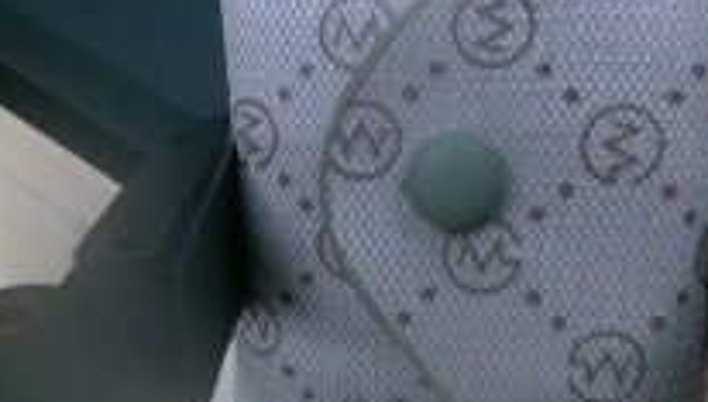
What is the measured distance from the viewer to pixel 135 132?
22.7cm

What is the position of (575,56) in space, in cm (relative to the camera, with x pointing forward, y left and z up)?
(7.3, -2.2, 1.4)

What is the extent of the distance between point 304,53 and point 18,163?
192mm

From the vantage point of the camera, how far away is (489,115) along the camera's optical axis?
7.6 cm

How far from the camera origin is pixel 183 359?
0.243 ft

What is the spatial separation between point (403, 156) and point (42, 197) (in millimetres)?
191

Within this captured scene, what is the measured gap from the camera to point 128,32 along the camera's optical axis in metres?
0.23

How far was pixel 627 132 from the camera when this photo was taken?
74 millimetres

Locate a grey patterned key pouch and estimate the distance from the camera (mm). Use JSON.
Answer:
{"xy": [486, 163], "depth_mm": 76}

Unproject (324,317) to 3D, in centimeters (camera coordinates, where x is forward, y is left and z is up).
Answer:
(8.6, 0.3, -1.3)

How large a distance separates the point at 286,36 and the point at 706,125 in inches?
1.76

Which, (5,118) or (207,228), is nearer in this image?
(207,228)

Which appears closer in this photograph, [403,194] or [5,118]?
[403,194]

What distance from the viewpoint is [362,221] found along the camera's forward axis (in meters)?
0.08

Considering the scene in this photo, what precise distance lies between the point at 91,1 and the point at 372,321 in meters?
0.18

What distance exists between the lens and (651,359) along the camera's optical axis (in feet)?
0.27

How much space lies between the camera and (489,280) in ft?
0.27
